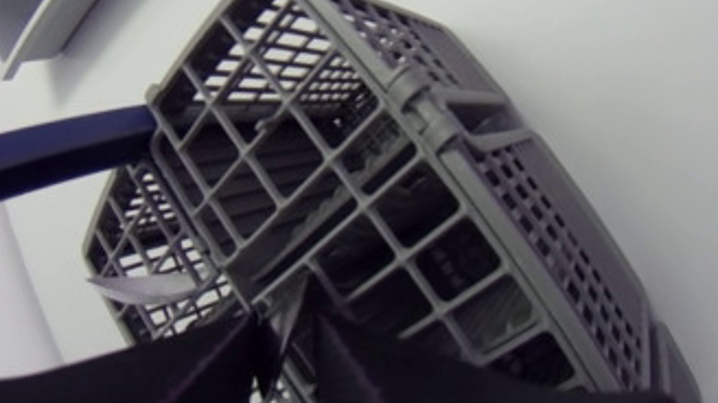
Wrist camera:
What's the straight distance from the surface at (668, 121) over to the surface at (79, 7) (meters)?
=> I get 0.399 meters.
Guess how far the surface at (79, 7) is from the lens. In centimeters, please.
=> I'd say 32.9 centimeters.
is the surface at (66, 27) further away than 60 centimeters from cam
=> No.
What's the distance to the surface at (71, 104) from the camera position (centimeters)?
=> It's about 38.5 centimeters away.
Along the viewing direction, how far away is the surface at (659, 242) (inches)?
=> About 7.1 inches from the camera.
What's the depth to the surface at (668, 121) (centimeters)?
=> Roughly 17.2 centimeters.
